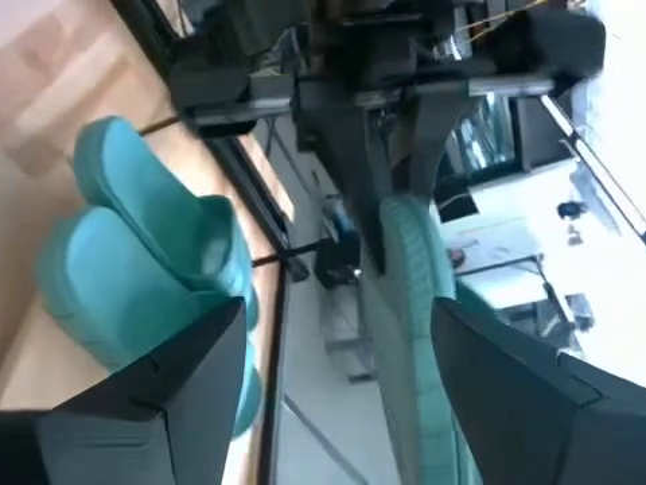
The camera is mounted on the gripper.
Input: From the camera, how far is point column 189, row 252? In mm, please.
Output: About 396 mm.
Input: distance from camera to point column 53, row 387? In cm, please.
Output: About 26.7 cm.
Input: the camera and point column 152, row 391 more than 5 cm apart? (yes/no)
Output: Yes.
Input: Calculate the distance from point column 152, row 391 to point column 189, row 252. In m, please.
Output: About 0.346 m.
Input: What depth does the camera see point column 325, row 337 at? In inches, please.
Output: About 143.4 in.
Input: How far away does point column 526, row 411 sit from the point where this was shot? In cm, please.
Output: About 7.0 cm.
